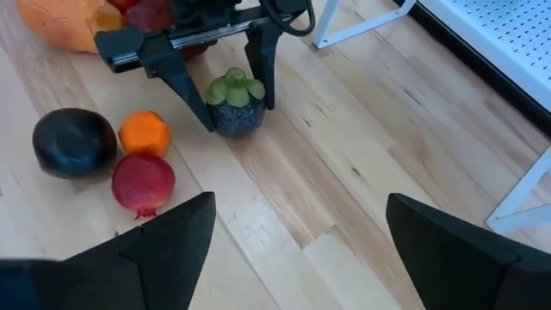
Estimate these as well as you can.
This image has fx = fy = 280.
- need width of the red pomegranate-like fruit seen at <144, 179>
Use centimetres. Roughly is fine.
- 5 cm
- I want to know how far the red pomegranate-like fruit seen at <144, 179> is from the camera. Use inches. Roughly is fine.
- 8 in
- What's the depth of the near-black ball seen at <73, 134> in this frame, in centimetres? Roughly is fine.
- 21 cm
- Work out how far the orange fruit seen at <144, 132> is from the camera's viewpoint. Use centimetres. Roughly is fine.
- 24 cm
